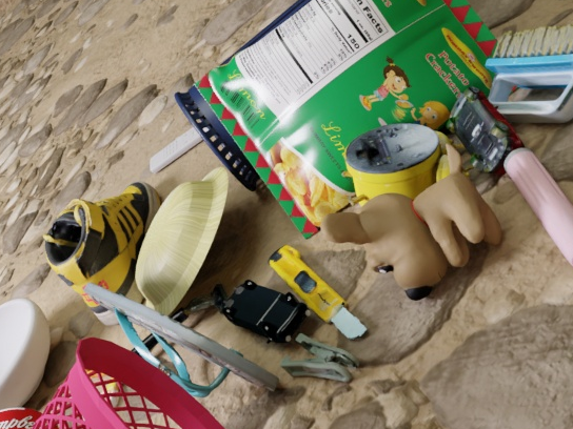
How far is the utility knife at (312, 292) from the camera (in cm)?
88.2
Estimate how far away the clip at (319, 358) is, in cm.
80.5
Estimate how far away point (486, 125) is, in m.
0.813
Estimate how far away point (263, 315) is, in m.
0.872
